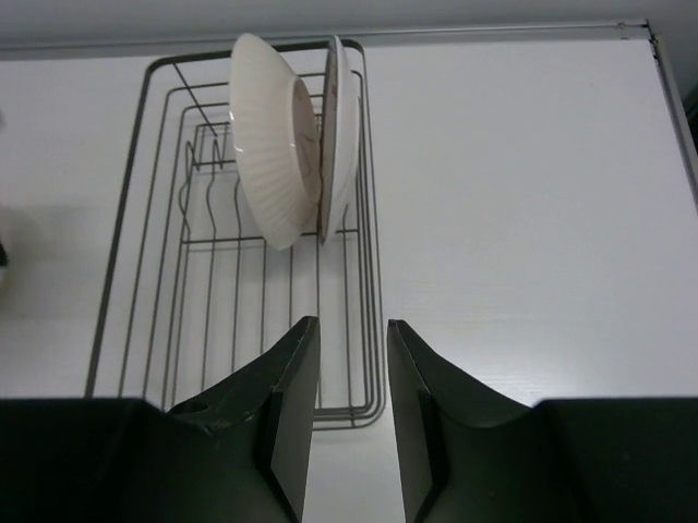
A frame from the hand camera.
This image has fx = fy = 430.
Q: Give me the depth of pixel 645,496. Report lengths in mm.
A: The depth is 30 millimeters.
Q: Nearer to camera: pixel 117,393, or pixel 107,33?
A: Should be pixel 117,393.
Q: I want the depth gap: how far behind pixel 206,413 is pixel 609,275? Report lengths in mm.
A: Pixel 609,275 is farther by 396 millimeters.
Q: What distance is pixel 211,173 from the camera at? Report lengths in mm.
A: About 549 millimeters.
